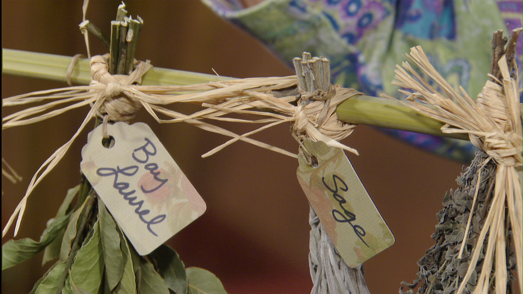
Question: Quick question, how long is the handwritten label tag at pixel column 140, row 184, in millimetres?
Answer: 70 mm.

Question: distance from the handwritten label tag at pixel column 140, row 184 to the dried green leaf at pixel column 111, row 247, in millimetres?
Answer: 41 mm.

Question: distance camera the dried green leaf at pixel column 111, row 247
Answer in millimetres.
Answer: 322 mm.

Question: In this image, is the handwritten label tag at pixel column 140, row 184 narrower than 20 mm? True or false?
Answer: False.

